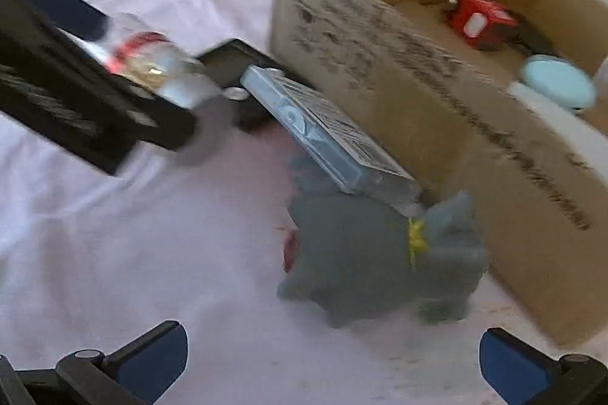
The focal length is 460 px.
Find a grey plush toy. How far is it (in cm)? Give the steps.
Pixel: (365, 260)
Endpoints: (291, 236), (481, 277)
Size in the image = √((481 − 291)² + (277 − 236)²) = 194 px
Physical size ≈ 7.4 cm
Distance from the camera = focal length × physical size / size in the image = 460 × 7.4 / 194 = 17.5 cm
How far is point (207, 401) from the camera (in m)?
0.152
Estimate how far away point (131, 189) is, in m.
0.198
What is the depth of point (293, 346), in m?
0.171
